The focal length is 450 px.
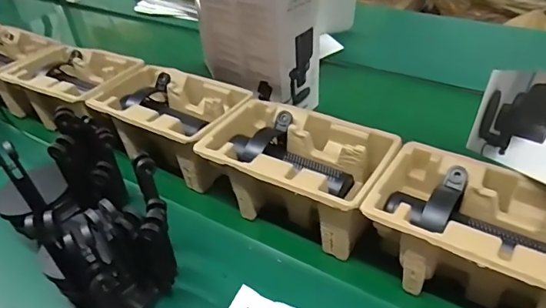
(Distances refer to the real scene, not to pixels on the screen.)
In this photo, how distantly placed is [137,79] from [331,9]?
487 millimetres

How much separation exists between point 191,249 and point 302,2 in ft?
1.311

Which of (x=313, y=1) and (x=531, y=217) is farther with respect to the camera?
(x=313, y=1)

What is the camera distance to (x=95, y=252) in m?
0.417

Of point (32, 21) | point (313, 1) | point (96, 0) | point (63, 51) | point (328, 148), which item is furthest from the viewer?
point (32, 21)

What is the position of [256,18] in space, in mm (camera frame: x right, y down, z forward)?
(-24, -198, 656)

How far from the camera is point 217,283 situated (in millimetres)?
530

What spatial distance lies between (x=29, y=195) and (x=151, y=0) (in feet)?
3.024

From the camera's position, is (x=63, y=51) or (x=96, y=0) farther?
(x=96, y=0)

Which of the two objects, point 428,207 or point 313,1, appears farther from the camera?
point 313,1

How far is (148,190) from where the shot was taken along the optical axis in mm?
499

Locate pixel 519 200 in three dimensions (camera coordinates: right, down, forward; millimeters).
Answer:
(271, 51, 492)

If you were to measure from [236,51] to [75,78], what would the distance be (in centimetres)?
31.8

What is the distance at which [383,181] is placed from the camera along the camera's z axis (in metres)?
0.486

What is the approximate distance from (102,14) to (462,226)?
1.320 metres

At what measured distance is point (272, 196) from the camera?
0.589m

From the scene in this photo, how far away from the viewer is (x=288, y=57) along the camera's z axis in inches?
27.62

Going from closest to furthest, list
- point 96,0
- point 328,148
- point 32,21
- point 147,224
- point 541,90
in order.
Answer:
point 147,224
point 541,90
point 328,148
point 96,0
point 32,21

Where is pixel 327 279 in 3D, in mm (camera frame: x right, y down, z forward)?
(65, 150, 531)

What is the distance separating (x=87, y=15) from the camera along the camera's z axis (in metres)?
1.413

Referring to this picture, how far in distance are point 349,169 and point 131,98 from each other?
14.02 inches

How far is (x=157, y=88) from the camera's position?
28.01 inches

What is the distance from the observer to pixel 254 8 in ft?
2.118
